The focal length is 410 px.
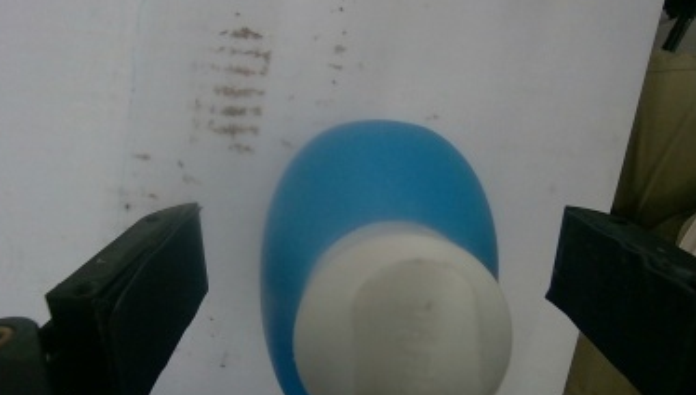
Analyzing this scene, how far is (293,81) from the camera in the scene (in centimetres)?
23.6

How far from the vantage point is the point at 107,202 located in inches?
9.41

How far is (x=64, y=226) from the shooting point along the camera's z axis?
240 mm

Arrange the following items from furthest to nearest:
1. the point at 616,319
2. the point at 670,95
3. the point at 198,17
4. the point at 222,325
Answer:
1. the point at 670,95
2. the point at 222,325
3. the point at 198,17
4. the point at 616,319

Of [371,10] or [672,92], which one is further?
[672,92]

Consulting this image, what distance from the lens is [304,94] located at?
0.779 feet

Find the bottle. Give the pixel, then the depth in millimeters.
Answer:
(380,241), 57 millimeters

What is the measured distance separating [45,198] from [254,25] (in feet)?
0.534

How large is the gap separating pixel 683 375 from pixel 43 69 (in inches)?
11.85

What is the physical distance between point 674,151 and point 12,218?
523 millimetres

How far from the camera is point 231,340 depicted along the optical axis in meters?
0.252

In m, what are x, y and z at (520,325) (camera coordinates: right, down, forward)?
(0.110, 0.082, 0.261)

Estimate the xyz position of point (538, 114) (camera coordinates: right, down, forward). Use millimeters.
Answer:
(115, -50, 246)

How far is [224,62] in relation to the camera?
0.233 m

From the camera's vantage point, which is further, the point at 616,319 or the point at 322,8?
the point at 322,8

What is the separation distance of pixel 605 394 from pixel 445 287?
0.467m

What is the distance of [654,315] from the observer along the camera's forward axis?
0.070m

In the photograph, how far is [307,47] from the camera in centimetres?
23.5
